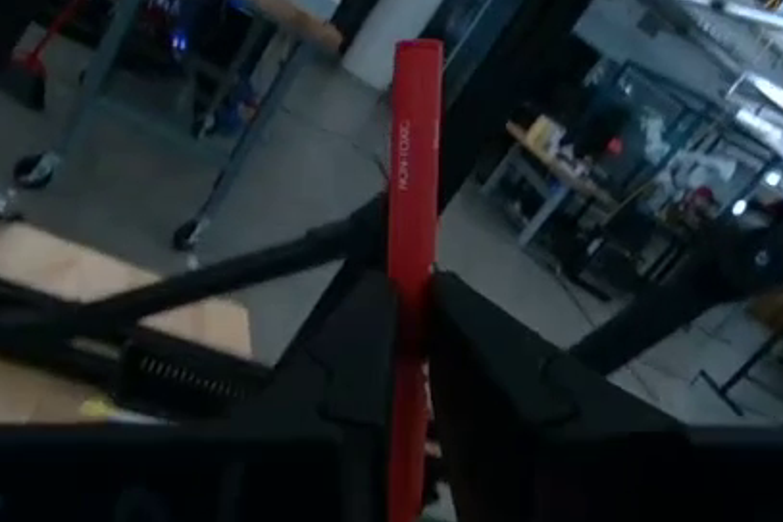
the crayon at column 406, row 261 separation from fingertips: 0.3 inches.
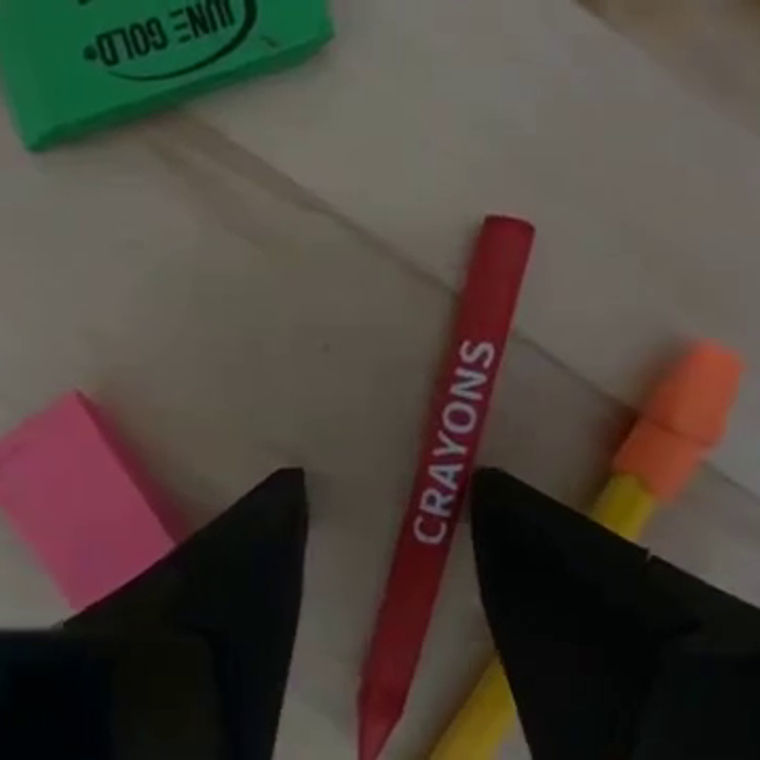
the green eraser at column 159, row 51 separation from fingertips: 3.0 inches.
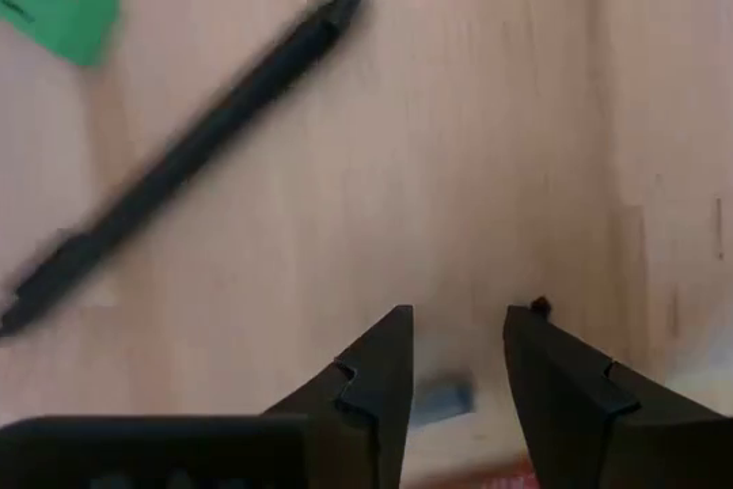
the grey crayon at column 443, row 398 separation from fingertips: 0.8 inches.
